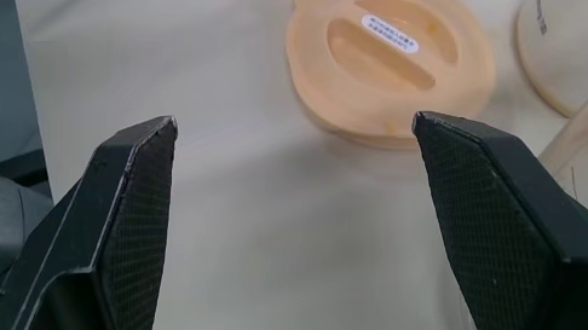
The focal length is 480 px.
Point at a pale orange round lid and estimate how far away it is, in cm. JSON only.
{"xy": [384, 50], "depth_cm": 28.0}
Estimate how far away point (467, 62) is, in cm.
28.1
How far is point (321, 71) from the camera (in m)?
0.276
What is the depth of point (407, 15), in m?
0.300
